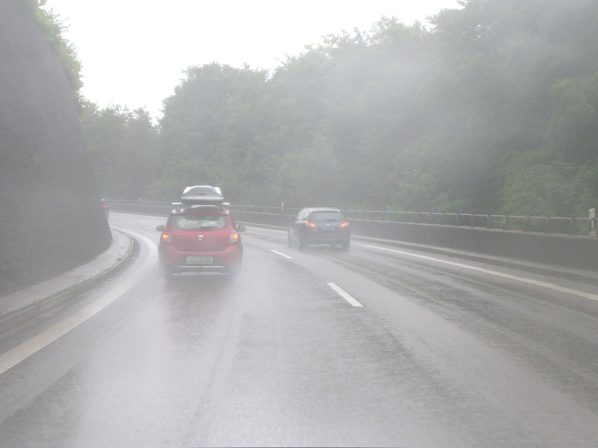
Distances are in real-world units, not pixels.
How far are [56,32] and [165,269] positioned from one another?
1653 centimetres

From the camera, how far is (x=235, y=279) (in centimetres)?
2485

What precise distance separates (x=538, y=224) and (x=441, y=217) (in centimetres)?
1939

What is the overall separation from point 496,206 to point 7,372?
59.2 meters

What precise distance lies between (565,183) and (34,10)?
2112 centimetres

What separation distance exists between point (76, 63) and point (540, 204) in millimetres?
17194

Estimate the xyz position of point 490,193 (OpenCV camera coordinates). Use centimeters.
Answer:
(1053, -168, 7049)

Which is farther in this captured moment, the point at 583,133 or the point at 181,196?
the point at 583,133

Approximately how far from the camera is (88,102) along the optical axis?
59724mm

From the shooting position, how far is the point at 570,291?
23149 mm

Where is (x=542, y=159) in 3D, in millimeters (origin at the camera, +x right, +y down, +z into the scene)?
(10203, -2687, 53806)

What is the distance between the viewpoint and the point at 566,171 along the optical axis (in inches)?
1834

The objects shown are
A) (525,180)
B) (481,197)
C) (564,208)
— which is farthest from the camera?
(481,197)

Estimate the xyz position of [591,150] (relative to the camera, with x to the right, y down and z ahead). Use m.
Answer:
(11.85, -2.95, 51.92)

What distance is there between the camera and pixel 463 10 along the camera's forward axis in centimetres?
7631

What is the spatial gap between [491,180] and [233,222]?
47369mm

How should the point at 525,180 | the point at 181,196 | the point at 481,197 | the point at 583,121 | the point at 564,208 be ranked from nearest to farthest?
the point at 181,196
the point at 564,208
the point at 583,121
the point at 525,180
the point at 481,197

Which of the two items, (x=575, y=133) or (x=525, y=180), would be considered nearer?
(x=575, y=133)

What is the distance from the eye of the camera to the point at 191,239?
977 inches

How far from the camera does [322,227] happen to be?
4349cm

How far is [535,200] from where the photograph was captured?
158ft

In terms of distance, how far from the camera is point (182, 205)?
2574cm

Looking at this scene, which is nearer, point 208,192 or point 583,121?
point 208,192
